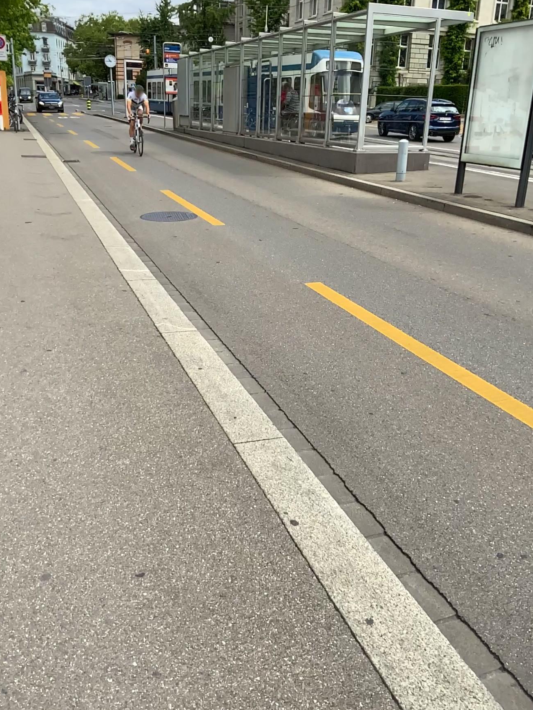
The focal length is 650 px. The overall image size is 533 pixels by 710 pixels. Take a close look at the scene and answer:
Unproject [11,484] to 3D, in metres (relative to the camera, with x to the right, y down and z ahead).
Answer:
(-0.95, 0.48, 2.43)

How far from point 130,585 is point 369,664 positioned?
2.40 feet

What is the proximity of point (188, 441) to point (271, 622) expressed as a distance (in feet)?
3.58

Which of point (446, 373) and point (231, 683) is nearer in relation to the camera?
point (231, 683)

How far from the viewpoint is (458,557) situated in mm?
2317

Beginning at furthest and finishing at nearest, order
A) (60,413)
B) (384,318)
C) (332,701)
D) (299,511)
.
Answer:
(384,318)
(60,413)
(299,511)
(332,701)

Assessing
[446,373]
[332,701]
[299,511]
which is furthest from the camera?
[446,373]

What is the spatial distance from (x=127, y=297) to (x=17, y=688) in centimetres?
342

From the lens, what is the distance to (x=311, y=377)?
3.79 meters

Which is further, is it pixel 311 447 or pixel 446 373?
pixel 446 373

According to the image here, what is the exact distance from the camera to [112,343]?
12.7 feet

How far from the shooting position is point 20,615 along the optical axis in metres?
1.83

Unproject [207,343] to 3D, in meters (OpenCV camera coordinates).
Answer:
(-0.37, -0.07, 4.11)

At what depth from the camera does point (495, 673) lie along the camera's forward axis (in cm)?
186

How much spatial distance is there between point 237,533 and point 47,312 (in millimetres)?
2628

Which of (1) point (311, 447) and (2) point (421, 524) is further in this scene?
(1) point (311, 447)

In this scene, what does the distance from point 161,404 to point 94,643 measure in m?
1.49

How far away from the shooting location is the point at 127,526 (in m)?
2.23

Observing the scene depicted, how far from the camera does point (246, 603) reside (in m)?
1.93

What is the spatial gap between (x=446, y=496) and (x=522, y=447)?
59 centimetres

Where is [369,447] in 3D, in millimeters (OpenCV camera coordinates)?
(480, 431, 3039)

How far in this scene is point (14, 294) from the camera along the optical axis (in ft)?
15.1

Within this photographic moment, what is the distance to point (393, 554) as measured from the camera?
91.8 inches
